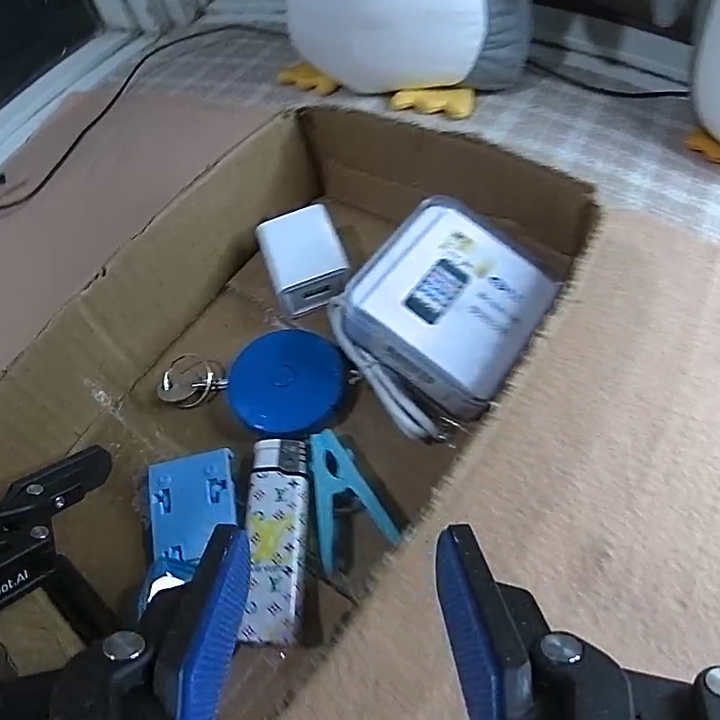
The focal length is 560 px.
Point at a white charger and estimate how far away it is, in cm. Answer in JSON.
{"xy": [303, 261], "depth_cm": 24.7}
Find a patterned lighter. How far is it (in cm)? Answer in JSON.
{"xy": [275, 547], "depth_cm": 19.6}
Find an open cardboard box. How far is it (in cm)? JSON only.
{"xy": [121, 302], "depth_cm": 24.0}
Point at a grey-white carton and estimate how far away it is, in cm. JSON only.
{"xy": [453, 302], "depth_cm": 20.4}
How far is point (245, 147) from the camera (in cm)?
25.1
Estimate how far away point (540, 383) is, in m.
0.23
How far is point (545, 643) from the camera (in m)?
0.08
